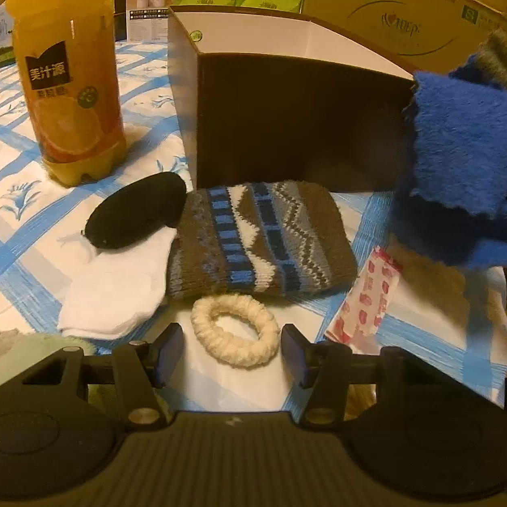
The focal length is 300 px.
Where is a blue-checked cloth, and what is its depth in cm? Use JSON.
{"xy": [1, 245], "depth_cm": 19.1}
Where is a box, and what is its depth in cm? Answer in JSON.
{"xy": [278, 95], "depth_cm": 16.9}
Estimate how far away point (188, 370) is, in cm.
15.5
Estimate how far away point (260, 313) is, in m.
0.166
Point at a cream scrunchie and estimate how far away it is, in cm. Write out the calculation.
Pixel: (237, 351)
Edges: (235, 294), (235, 365)
Apparent size = 365 - 294 = 71 px
Actual size ~ 4.0 cm
Depth = focal length * actual size / apparent size = 300 * 4.0 / 71 = 16.9 cm
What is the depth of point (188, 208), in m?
0.199
